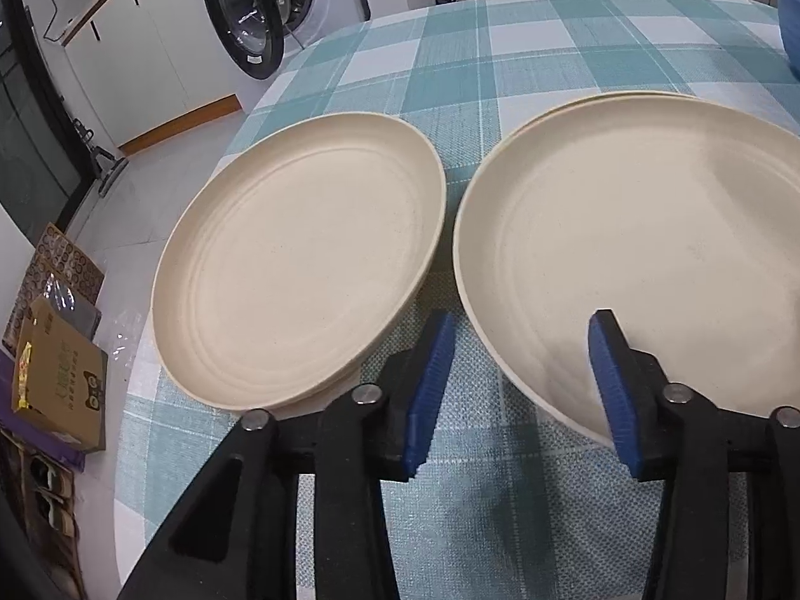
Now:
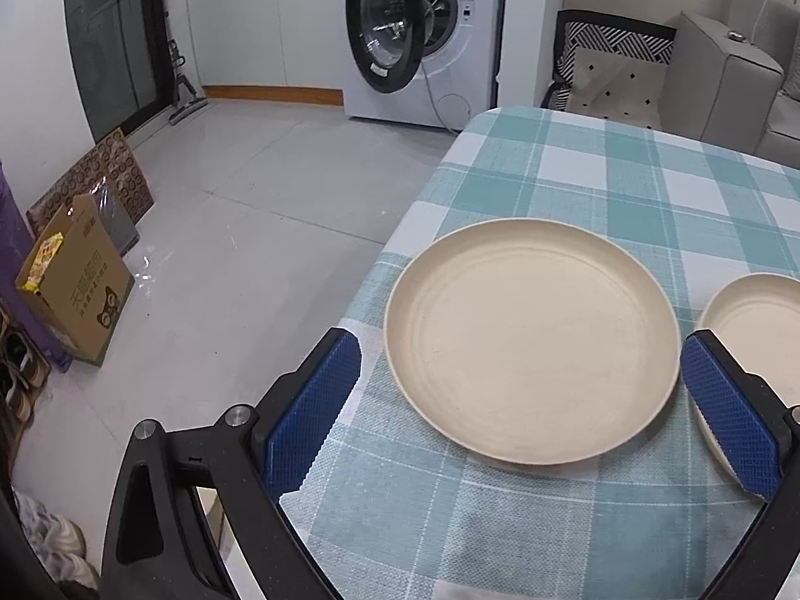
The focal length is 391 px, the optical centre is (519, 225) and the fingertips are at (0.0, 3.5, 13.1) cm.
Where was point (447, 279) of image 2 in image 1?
[224, 219]
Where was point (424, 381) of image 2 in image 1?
[191, 340]
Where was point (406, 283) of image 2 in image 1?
[179, 243]
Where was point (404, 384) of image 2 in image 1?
[163, 354]
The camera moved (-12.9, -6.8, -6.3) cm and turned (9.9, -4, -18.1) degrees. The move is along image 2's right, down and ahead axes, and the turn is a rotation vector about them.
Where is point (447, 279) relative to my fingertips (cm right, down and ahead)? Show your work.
In image 1: (224, 219)
Lens distortion: too large to triangulate
Depth by eye ≈ 28.9 cm
Right of the camera ≈ -5.5 cm
Down from the camera ≈ 4.1 cm
From the fingertips = (right, down, depth) − fingertips = (-5.5, 4.1, 28.9) − (0.0, 3.5, 13.1) = (-5.5, 0.6, 15.8) cm
If I closed now, would that point be between the fingertips? no
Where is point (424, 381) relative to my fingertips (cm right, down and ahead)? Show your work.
In image 1: (191, 340)
Lens distortion: too large to triangulate
Depth by eye ≈ 22.6 cm
Right of the camera ≈ -6.0 cm
Down from the camera ≈ 9.7 cm
From the fingertips = (right, down, depth) − fingertips = (-6.0, 9.7, 22.6) − (0.0, 3.5, 13.1) = (-6.0, 6.2, 9.5) cm
If I closed now, would that point be between the fingertips? no
